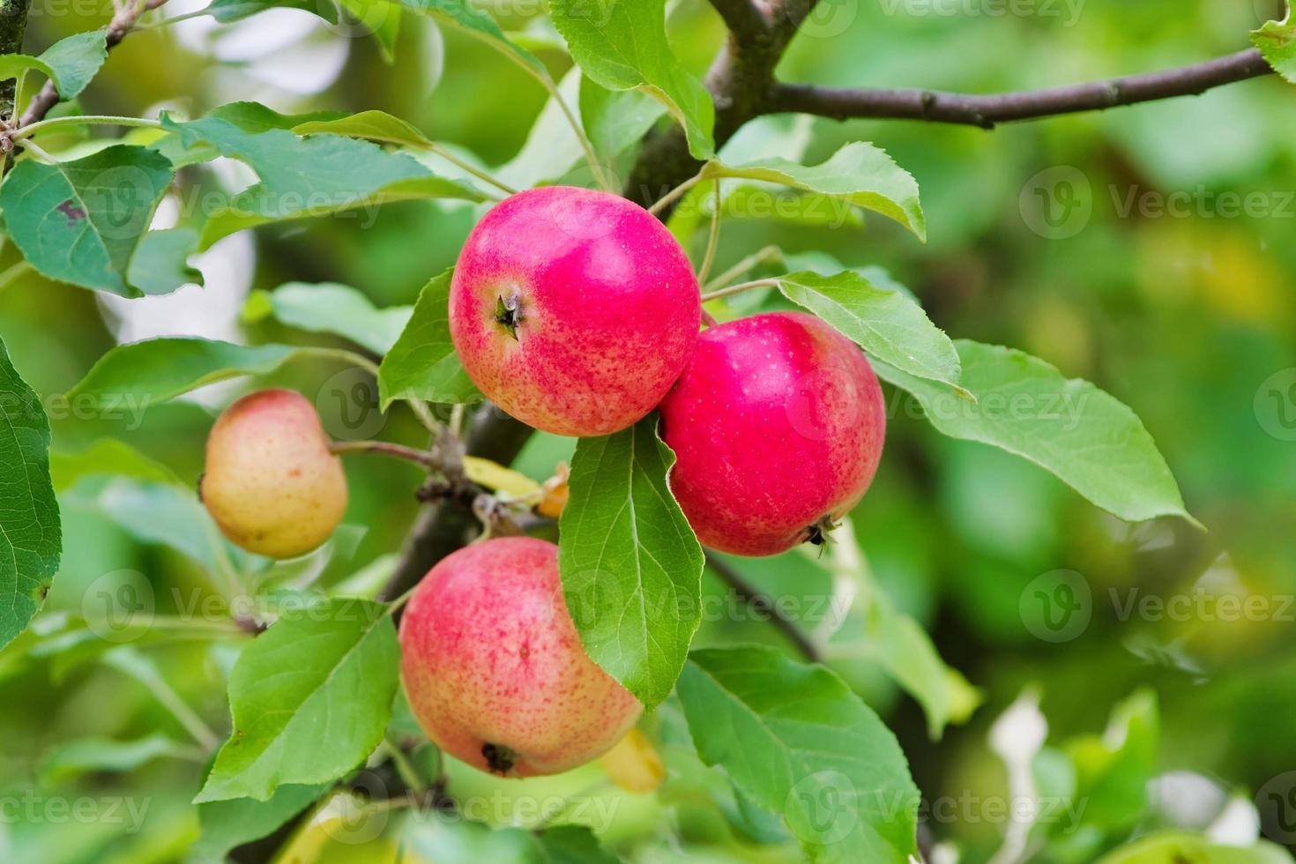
In the real world, how wide is the red apple with speckles located at [574, 309]? Use inches.

Edge to edge, the red apple with speckles located at [574, 309] spans 2.2 inches.

How far off is the green leaf located at [310, 175] from the apple stem located at [385, 451]? Use inches.

Measured in 3D, the distance from the apple stem located at [385, 451] to the green leaf located at [310, 175] is 4.8 inches.

What's the physical length of the green leaf located at [310, 175]? Use inches.

The estimated length of the green leaf located at [310, 175] is 2.9 inches.

Tell me the distance from the viewpoint to the apple stem located at [385, 451]. Use inches.

From where the picture was taken, the apple stem located at [385, 451] is about 20.5 inches away.

